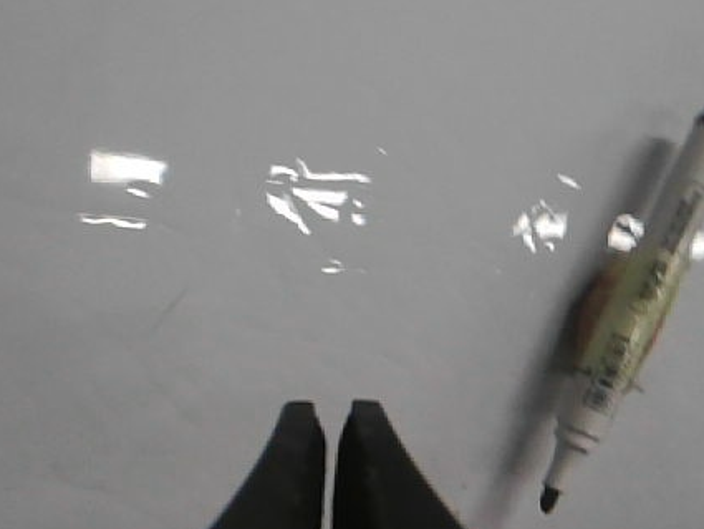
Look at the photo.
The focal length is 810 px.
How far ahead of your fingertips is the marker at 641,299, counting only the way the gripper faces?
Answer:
11.5 centimetres.
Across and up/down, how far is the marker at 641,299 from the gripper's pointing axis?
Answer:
9.0 centimetres right, then 3.0 centimetres down.
